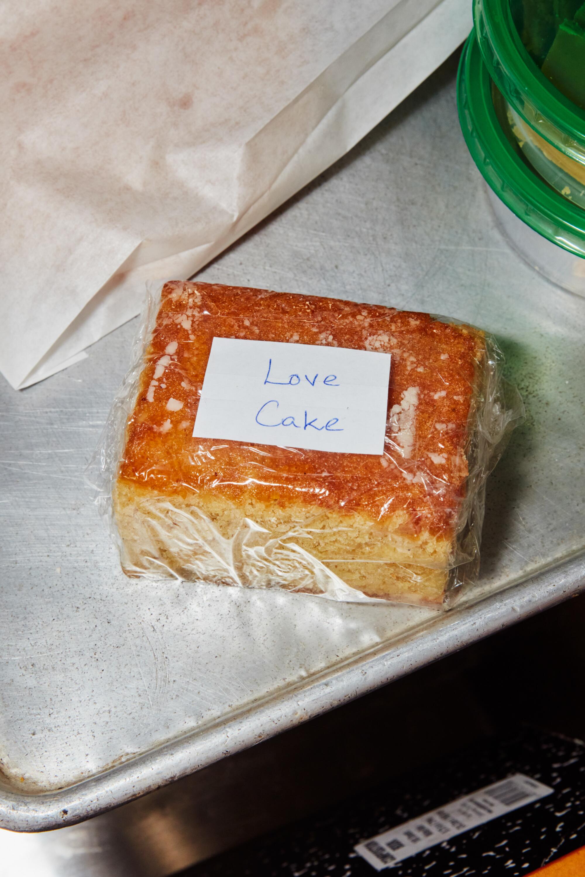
In this image, the depth of the white paper label near (295, 395) is roughly 0.440 meters.
In this image, the depth of the barcode sticker is roughly 0.483 meters.
In this image, the depth of the surface at (34, 419) is roughly 0.522 meters.
In this image, the depth of the surface at (408, 412) is roughly 0.433 meters.
In this image, the depth of the golden brown cake top is roughly 0.422 meters.
In this image, the depth of the clear plastic wrap is roughly 0.420 meters.
The z-distance from the camera to the surface at (299, 314) is 0.456 meters.
The barcode sticker near (452, 821) and the clear plastic wrap near (306, 489) sit about 0.186 meters from each other.
